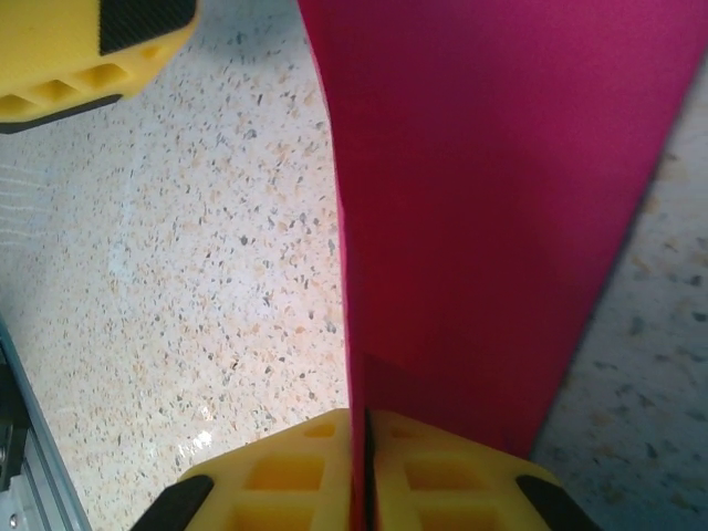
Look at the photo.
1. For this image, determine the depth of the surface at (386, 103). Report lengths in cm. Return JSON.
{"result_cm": 10.5}
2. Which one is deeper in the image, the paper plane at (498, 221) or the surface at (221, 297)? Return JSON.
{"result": "surface at (221, 297)"}
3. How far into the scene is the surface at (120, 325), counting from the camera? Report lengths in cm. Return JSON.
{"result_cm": 21.7}
